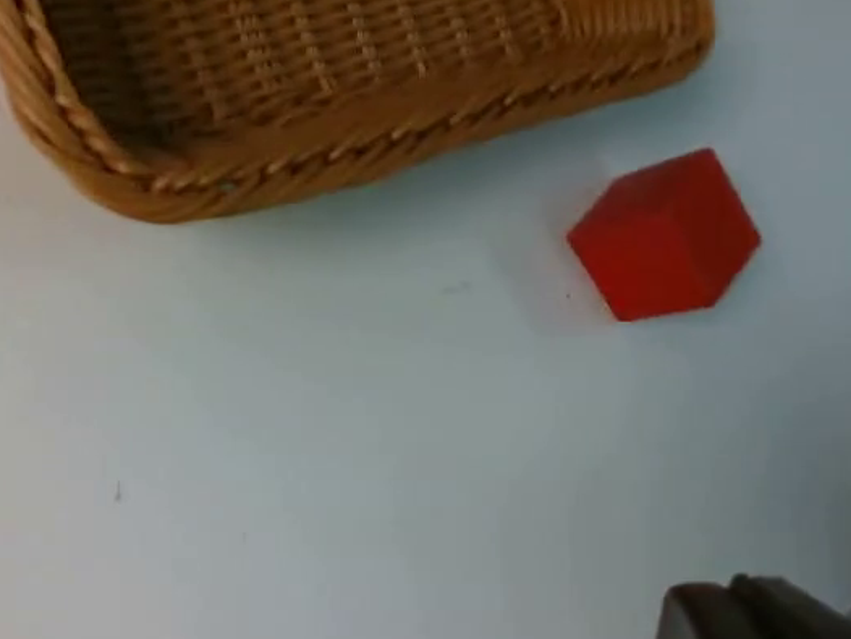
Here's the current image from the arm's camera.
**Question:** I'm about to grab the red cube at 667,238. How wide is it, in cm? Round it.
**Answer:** 7 cm

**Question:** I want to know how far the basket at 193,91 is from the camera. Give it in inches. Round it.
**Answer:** 14 in

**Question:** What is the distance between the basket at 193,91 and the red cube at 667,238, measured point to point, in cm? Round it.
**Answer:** 20 cm

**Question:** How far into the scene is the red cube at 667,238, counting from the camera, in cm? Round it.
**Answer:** 41 cm

